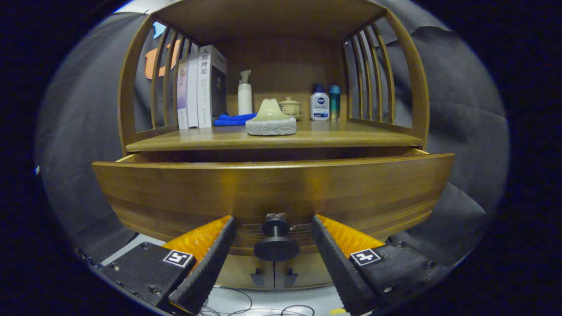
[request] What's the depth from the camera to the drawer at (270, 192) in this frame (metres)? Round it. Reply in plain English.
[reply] The drawer at (270, 192) lies at roughly 0.13 metres from the camera.
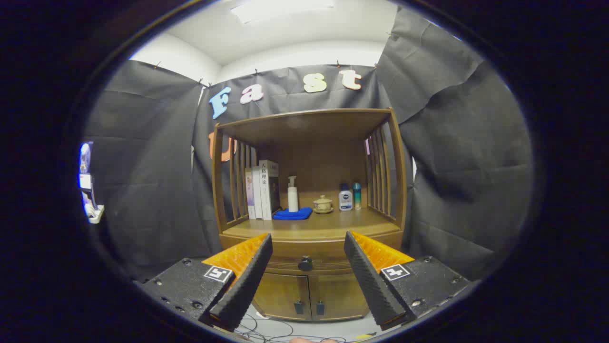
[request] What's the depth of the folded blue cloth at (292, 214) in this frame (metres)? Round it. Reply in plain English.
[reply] The folded blue cloth at (292, 214) lies at roughly 0.58 metres from the camera.
